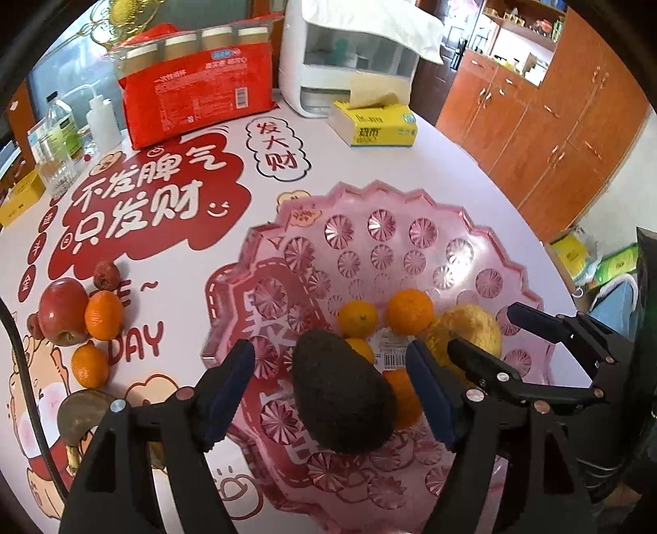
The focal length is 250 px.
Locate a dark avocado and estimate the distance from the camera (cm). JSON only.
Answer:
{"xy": [343, 394], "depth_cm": 12.2}

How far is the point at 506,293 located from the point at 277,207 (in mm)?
261

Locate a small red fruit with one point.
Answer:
(107,275)

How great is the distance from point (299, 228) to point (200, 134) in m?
0.337

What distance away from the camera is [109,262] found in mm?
182

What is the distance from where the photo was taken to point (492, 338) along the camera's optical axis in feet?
0.500

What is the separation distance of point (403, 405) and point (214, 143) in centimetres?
42.7

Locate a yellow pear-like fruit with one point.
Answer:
(464, 333)

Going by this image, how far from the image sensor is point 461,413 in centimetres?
6.6

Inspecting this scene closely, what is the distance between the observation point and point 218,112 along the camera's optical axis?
13.82 inches

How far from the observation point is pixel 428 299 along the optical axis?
0.196 metres

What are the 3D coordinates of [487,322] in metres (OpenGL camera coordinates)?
(0.119, -0.032, -0.157)

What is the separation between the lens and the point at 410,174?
0.355 metres

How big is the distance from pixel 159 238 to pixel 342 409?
25.1 cm

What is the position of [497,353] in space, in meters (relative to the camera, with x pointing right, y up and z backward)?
(0.127, -0.056, -0.152)

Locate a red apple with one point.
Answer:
(62, 314)

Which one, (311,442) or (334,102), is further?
(334,102)

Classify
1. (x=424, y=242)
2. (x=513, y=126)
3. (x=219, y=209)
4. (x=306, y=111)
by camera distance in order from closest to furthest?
(x=424, y=242)
(x=219, y=209)
(x=306, y=111)
(x=513, y=126)

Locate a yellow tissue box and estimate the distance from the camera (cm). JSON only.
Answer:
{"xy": [376, 123], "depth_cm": 34.3}

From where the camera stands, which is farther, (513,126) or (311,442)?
(513,126)

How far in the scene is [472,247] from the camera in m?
0.217

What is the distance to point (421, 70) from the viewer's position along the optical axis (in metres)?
2.033

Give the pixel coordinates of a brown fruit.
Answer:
[82, 415]
